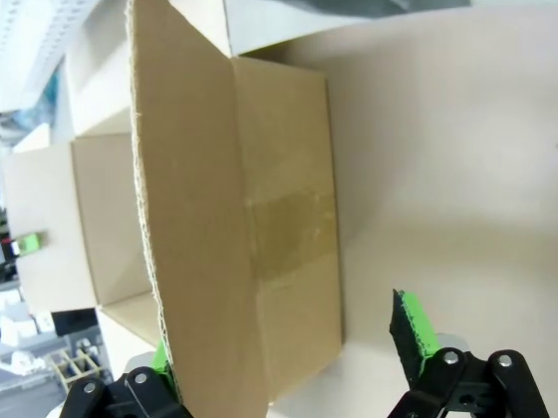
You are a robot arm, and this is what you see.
So how far away from us is the point at [189, 275] in this picture? I need it in cm.
13.7 centimeters.
Check whether the point at [56, 189] lies at a greater depth than the point at [133, 215].
No.
What depth does the camera see the point at [354, 109] at? I need it in cm.
27.7 centimeters.
If you measured from the camera, how much farther would the point at [33, 244] be than the point at [372, 145]? I need it in cm.
17.1 centimeters.
